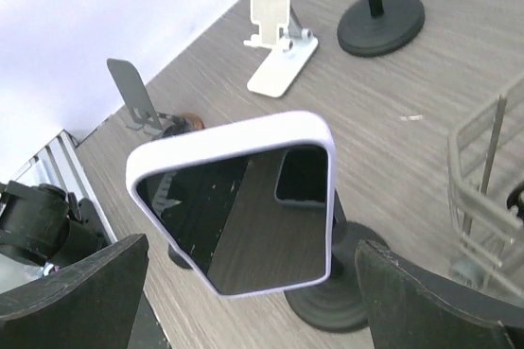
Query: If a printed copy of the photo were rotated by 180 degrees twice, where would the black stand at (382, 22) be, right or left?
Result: right
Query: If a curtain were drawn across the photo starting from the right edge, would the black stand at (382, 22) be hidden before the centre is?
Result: yes
